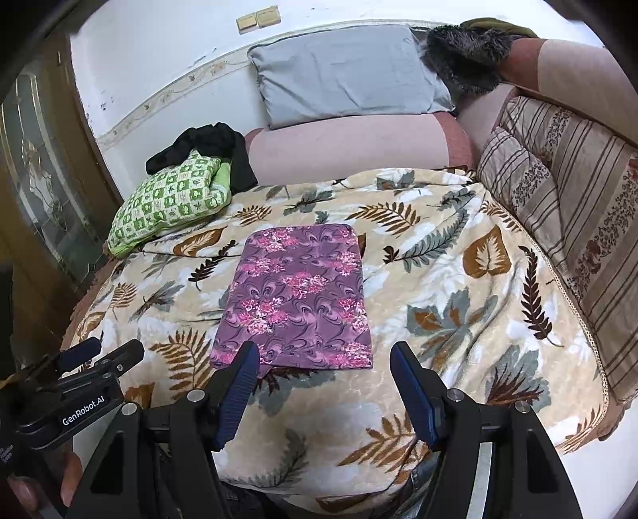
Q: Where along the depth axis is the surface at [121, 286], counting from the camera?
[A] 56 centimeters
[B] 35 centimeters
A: A
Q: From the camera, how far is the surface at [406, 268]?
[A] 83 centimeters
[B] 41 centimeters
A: B
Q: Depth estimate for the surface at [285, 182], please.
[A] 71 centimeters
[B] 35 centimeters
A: A
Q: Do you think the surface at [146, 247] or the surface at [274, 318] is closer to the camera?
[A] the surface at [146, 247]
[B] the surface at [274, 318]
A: B
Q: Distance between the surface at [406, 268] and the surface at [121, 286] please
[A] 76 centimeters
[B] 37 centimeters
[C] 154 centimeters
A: A
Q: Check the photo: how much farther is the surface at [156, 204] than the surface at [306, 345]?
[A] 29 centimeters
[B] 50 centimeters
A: A
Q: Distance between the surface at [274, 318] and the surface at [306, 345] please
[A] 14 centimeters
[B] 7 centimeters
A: B
